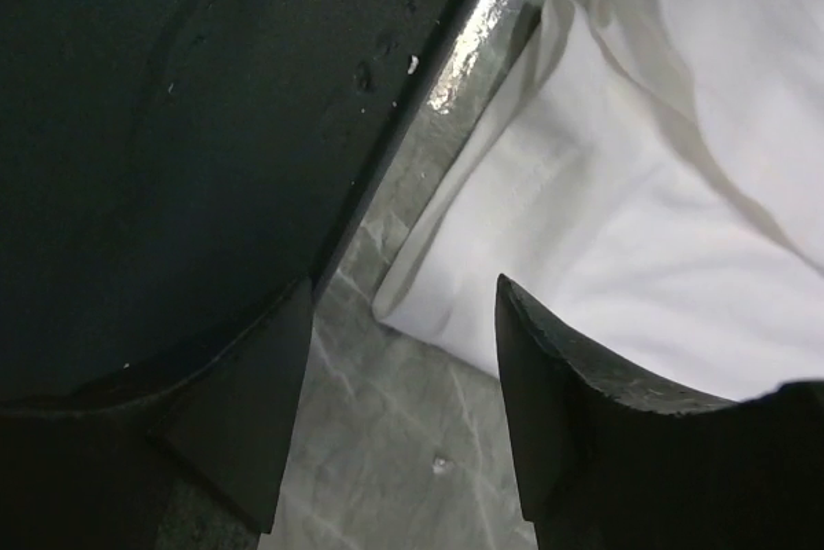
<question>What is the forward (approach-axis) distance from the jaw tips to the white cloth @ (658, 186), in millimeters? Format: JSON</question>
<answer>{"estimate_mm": 62}</answer>
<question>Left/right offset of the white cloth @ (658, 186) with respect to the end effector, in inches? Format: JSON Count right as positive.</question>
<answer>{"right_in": 3.8}</answer>
